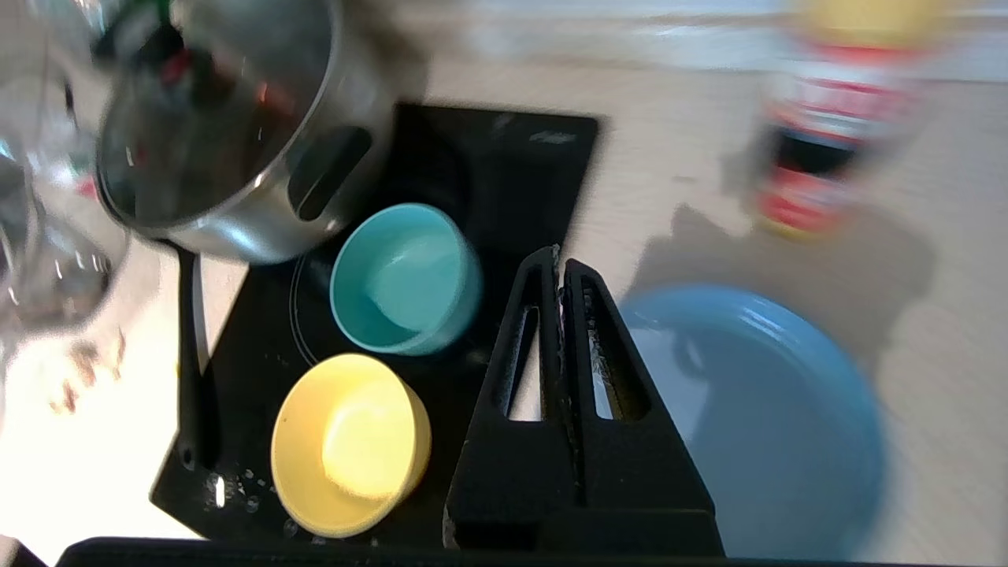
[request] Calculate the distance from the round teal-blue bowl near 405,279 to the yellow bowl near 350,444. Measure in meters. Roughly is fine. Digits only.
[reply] 0.14
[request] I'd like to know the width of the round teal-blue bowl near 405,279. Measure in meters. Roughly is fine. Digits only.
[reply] 0.12
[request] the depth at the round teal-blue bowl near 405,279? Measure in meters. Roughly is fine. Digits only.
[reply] 0.42
